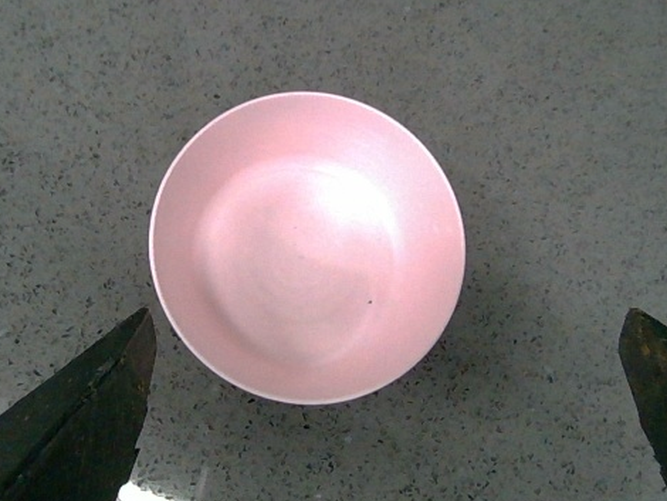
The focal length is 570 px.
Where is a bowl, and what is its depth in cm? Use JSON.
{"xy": [302, 247], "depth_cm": 25.7}
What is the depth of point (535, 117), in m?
0.302
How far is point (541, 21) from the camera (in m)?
0.323
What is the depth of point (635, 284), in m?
0.282
